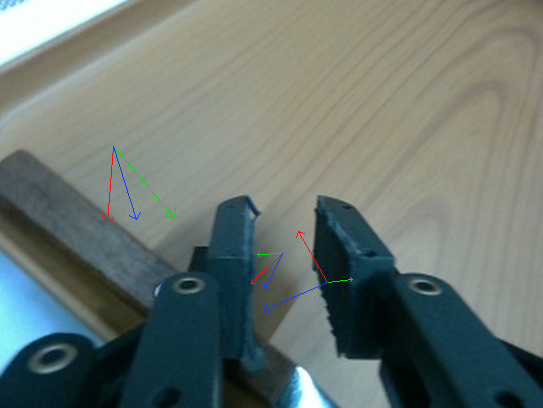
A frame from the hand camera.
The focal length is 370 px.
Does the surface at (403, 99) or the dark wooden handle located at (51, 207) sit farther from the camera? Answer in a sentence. I'd go with the surface at (403, 99).
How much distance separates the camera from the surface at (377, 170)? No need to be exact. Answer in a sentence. That's 150 millimetres.
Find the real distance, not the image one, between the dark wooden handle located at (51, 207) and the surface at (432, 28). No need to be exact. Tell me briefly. Looks like 213 millimetres.
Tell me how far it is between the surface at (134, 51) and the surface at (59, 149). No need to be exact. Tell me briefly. Roughly 52 millimetres in a straight line.
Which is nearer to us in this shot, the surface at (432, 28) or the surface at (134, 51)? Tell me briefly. The surface at (134, 51), I think.
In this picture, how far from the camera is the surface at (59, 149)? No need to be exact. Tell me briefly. 116 millimetres from the camera.
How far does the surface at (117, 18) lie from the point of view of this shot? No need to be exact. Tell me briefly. 138 millimetres.
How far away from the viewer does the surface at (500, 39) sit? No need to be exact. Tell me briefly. About 226 millimetres.
